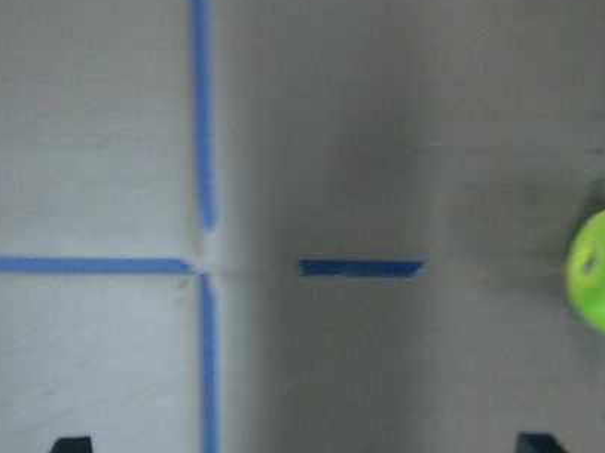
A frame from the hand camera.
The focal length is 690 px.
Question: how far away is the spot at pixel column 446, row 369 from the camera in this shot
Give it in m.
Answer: approx. 0.427 metres

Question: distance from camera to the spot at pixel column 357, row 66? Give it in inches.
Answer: approx. 15.4 inches

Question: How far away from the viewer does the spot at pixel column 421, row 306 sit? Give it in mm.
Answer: approx. 419 millimetres

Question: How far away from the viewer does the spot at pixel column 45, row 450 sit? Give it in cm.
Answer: approx. 42.8 centimetres

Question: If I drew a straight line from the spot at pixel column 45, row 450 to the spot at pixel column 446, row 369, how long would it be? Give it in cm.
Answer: approx. 25.4 centimetres

